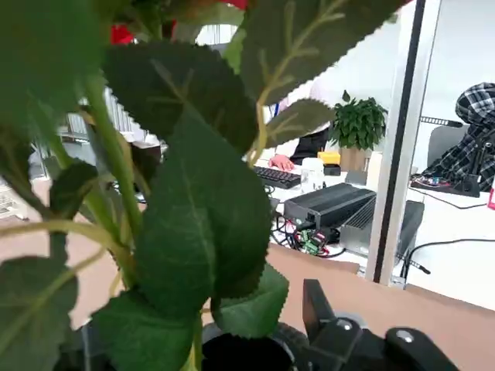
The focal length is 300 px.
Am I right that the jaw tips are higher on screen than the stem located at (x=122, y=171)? No
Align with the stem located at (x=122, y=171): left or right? Left
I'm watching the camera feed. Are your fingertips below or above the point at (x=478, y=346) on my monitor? Above
